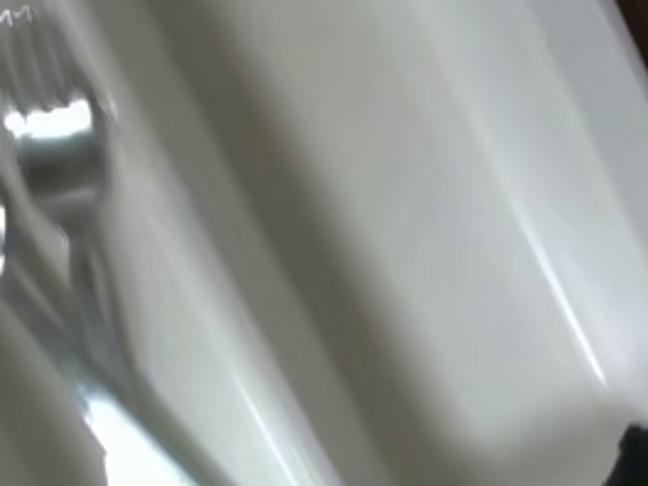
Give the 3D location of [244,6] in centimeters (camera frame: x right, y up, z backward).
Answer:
(-2.5, 7.4, -24.2)

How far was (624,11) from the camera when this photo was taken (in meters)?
0.258

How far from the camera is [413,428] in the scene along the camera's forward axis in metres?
0.268

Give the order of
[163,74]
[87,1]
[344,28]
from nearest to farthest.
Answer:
1. [87,1]
2. [163,74]
3. [344,28]

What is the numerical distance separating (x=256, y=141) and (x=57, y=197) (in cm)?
6.5

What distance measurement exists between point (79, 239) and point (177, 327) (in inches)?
1.67

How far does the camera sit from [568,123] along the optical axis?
0.214 meters

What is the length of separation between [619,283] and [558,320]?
3.6 centimetres

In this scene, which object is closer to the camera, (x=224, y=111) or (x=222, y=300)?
(x=222, y=300)

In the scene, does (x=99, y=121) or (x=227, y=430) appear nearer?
(x=99, y=121)

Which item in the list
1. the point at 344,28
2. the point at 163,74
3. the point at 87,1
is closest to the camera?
the point at 87,1

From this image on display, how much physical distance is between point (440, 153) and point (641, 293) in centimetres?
7.1

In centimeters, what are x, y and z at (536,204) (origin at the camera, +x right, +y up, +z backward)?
(6.5, 1.2, -25.8)

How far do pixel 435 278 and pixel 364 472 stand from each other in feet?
0.210

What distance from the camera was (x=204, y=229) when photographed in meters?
0.209

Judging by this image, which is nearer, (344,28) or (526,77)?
(526,77)

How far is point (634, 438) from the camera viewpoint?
99 millimetres

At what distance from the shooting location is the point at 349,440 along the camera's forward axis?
0.246 m

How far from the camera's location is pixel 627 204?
0.711ft

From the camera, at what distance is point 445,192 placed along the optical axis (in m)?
0.260

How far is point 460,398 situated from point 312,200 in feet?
0.265

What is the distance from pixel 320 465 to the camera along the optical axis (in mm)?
223

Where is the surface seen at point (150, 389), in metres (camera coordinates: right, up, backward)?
(-0.057, -0.047, -0.258)
